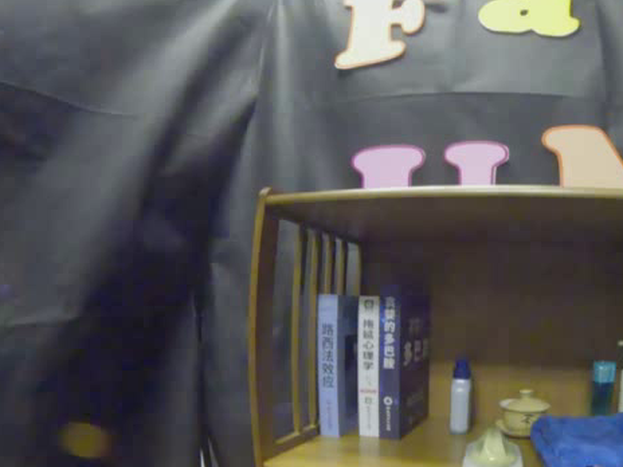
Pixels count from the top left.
| shallower of the point at <480, 61> and the point at <334, 328> | point at <334, 328> |
| the point at <333, 364> distance from lens (centimetres) | 64.1 |
| closer: the point at <282, 159> or the point at <598, 110> | point at <598, 110> |
